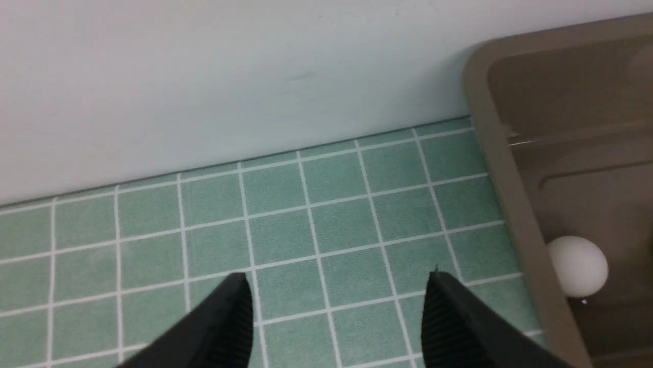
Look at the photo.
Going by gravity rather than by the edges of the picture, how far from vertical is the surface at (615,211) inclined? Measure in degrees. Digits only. 90
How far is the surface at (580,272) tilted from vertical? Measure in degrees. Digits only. 60
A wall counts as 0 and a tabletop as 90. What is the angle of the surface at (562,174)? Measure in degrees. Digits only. 90
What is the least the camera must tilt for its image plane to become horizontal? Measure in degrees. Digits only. 25
